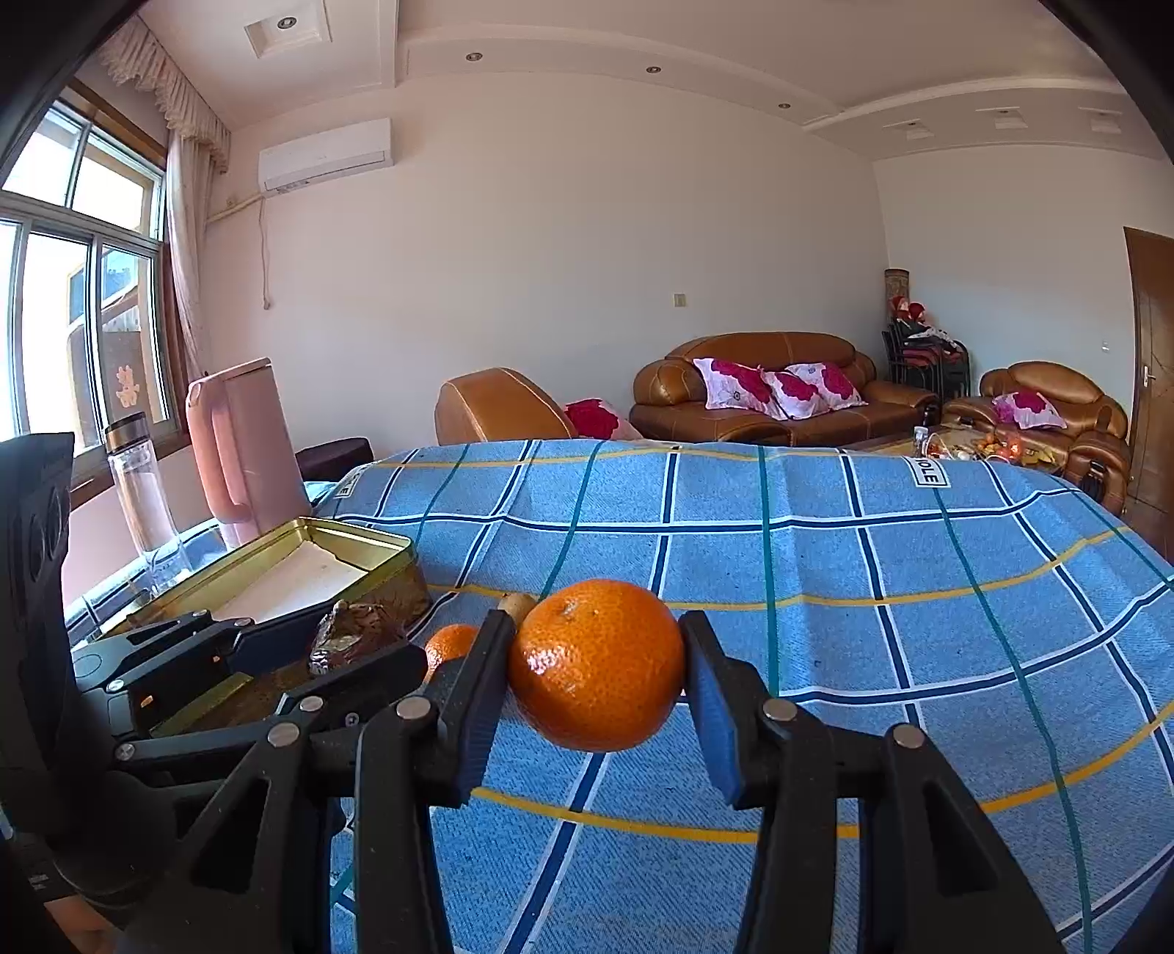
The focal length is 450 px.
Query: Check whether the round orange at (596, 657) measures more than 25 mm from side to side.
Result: Yes.
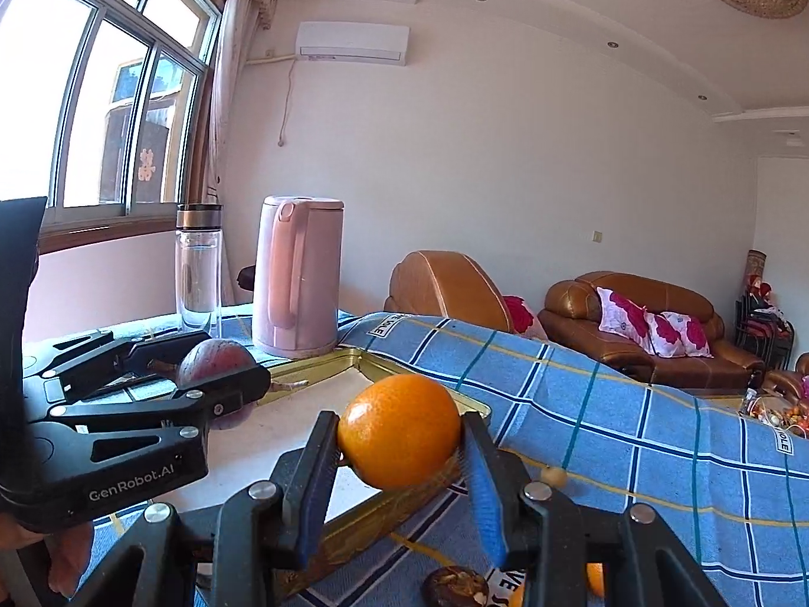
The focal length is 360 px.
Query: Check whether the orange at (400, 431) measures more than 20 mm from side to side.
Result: Yes.
